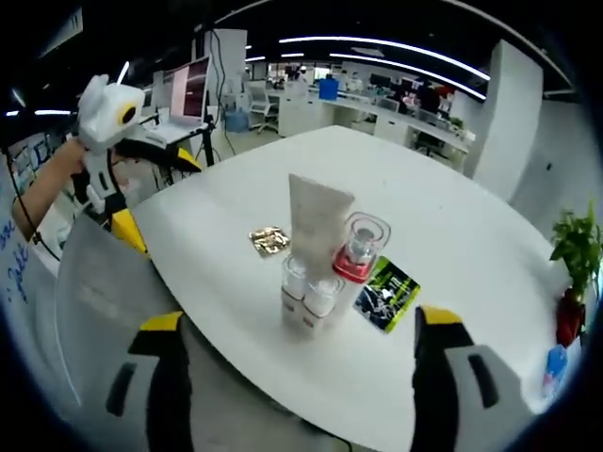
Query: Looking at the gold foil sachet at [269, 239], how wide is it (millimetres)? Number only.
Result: 65
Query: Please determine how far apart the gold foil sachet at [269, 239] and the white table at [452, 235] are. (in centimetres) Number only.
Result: 45.1
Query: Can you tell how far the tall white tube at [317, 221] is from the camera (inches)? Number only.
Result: 6.8
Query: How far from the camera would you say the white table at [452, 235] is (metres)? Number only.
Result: 0.400
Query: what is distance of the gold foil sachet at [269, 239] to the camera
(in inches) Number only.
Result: 14.3
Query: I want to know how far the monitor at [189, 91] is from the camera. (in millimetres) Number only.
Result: 493
